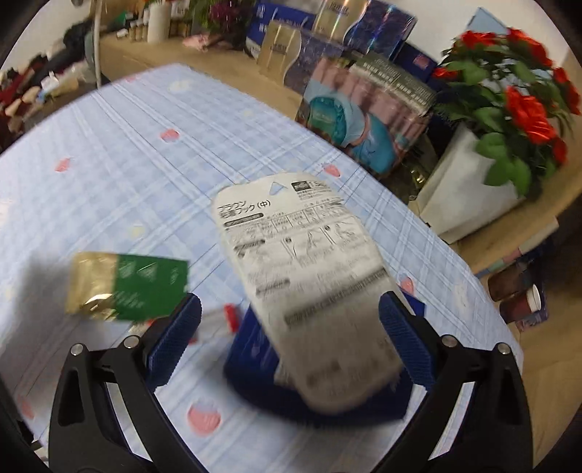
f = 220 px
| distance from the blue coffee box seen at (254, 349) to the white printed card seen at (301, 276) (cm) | 5.4 |
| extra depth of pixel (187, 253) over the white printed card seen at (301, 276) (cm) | 4.3 |
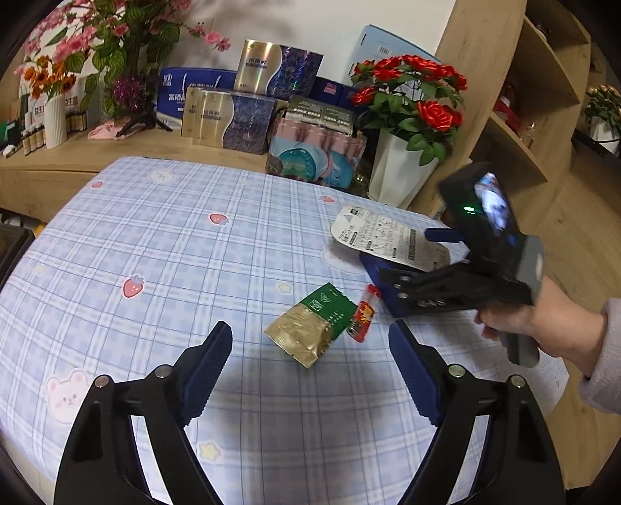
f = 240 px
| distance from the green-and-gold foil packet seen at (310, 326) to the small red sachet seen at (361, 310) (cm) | 7.0 |
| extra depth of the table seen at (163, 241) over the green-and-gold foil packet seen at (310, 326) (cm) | 3.4 |
